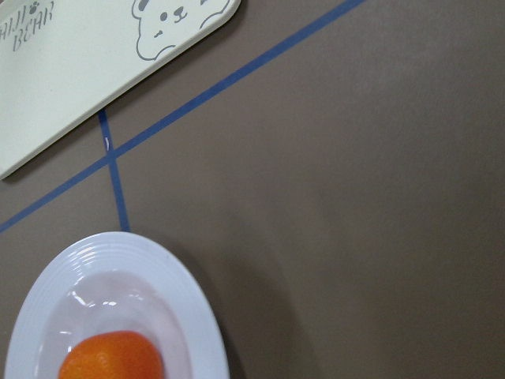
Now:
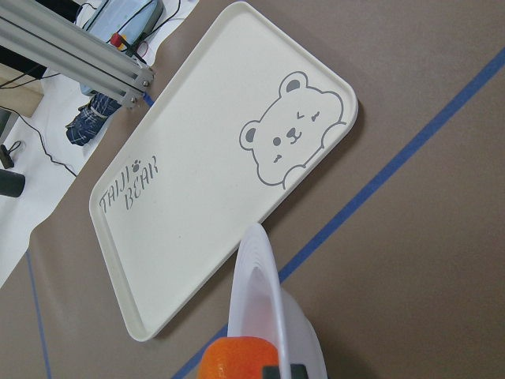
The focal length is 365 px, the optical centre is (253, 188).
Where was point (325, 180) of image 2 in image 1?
[190, 66]
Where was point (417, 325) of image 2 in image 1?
[212, 213]
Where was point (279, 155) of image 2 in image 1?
[161, 31]
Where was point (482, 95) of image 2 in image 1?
[343, 19]
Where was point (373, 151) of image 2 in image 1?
[239, 49]
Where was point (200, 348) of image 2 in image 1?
[39, 198]
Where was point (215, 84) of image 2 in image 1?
out of view
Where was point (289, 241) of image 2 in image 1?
[141, 117]
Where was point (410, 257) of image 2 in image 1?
[230, 155]
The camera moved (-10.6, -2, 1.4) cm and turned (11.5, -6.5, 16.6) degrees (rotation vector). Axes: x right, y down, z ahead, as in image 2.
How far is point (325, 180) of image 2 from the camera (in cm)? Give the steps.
In image 1: (190, 66)
Lens distortion: small
With the camera's turn undone = (190, 66) rotated by (-11.5, 6.5, -16.6) degrees = (213, 159)
Shift in x = 213 − 325 = -112 px
Pixels from centre = 213 − 253 = -40 px
Depth = (focal length × move right − pixels from centre × move ahead) ÷ shift = (365 × (-10.6) − (-40) × 1.4) ÷ (-112) = (-3869 − (-56)) ÷ (-112) = -3813 ÷ (-112) = 34.0 cm
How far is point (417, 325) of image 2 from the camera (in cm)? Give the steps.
In image 1: (212, 213)
Lens distortion: small
With the camera's turn undone = (212, 213) rotated by (-11.5, 6.5, -16.6) degrees = (272, 293)
Shift in x = 272 − 417 = -145 px
Pixels from centre = 272 − 253 = 19 px
Depth = (focal length × move right − pixels from centre × move ahead) ÷ shift = (365 × (-10.6) − 19 × 1.4) ÷ (-145) = (-3869 − 26.6) ÷ (-145) = -3895.6 ÷ (-145) = 26.9 cm
